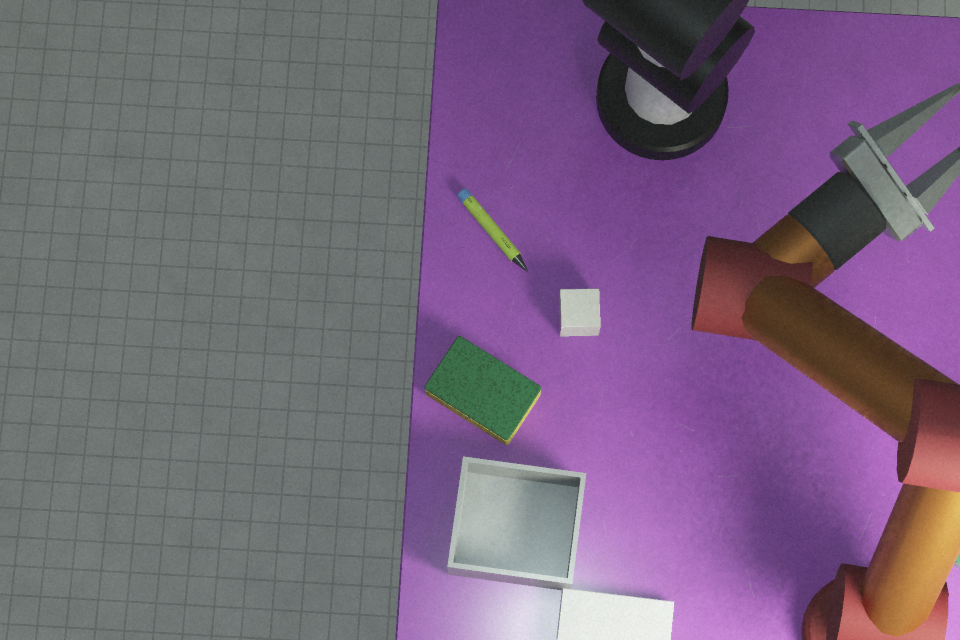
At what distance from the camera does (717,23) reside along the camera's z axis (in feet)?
6.104

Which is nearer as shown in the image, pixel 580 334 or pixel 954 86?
pixel 954 86

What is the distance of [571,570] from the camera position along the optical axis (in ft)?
6.765

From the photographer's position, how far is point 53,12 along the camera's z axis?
3194 mm

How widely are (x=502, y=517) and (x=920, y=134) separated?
0.609 m

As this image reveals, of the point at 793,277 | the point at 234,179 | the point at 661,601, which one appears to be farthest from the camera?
the point at 234,179

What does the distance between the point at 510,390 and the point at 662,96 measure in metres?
0.336

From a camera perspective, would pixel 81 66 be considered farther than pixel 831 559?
Yes

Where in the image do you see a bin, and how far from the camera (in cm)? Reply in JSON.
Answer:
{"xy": [516, 523], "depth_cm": 213.3}

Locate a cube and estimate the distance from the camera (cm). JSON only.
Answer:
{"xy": [579, 312], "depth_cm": 214.8}

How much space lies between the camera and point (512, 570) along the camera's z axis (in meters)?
2.121

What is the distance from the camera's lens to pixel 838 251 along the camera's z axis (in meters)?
1.894

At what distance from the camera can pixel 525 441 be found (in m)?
2.156

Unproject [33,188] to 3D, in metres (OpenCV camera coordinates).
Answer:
(-0.667, -0.196, 3.125)

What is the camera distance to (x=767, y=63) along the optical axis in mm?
2258

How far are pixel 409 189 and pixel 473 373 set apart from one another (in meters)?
1.020

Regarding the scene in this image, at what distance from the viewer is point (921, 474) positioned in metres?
1.694

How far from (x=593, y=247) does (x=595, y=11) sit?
0.363m

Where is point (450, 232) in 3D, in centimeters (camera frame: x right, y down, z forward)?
(-3.1, -9.2, 221.1)
